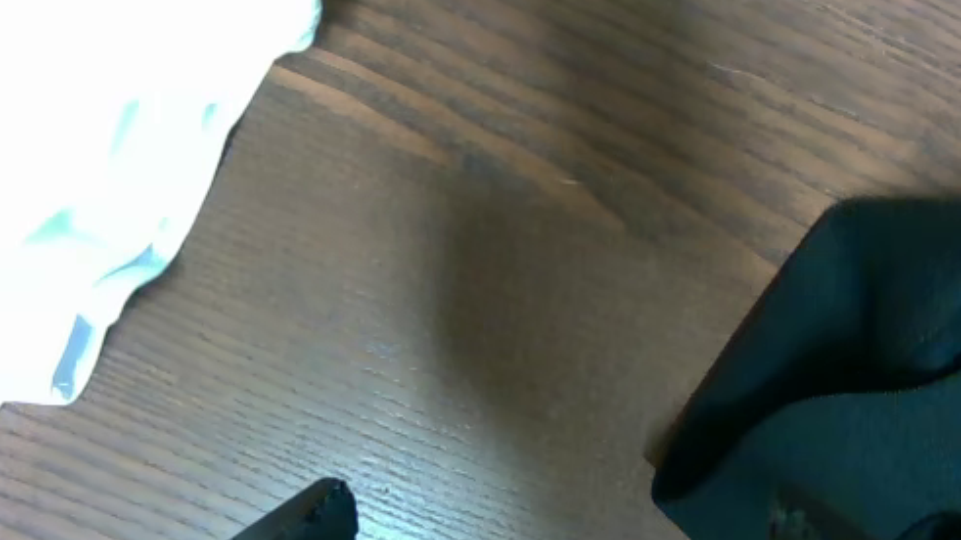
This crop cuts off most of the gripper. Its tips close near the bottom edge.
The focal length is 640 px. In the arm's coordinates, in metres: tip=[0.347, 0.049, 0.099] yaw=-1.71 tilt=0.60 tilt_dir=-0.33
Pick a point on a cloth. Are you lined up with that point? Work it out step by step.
Cloth: pixel (108, 40)
Where the gripper would land if lowered vertically: (504, 438)
Gap right in the picture: about -0.114 m
Gap up in the picture: about 0.111 m
Picture right, in the arm's axes = (cos(yaw), sin(yaw)) = (cos(-1.71), sin(-1.71)) = (-0.139, -0.990)
Picture up, in the arm's axes = (-sin(yaw), cos(yaw)) = (0.990, -0.139)
Move = gap right * picture right + gap up * picture up = -0.114 * (-0.139, -0.990) + 0.111 * (0.990, -0.139) = (0.126, 0.097) m
Target = tip + move = (0.347, 0.049) + (0.126, 0.097) = (0.473, 0.146) m
Length of the move = sqrt(0.126^2 + 0.097^2) = 0.159 m
Lined up (within 0.02 m)? 0.159 >= 0.02, so no
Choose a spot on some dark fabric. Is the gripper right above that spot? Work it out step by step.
Dark fabric: pixel (940, 382)
Where the gripper would land if lowered vertically: (504, 438)
Gap right in the picture: about 0.143 m
Gap up in the picture: about 0.018 m
Picture right, in the arm's axes = (cos(yaw), sin(yaw)) = (cos(-1.71), sin(-1.71)) = (-0.139, -0.990)
Picture up, in the arm's axes = (-sin(yaw), cos(yaw)) = (0.990, -0.139)
Move = gap right * picture right + gap up * picture up = 0.143 * (-0.139, -0.990) + 0.018 * (0.990, -0.139) = (-0.002, -0.144) m
Target = tip + move = (0.347, 0.049) + (-0.002, -0.144) = (0.345, -0.095) m
Length of the move = sqrt((-0.002)^2 + (-0.144)^2) = 0.144 m
Lined up (within 0.02 m)? 0.144 >= 0.02, so no
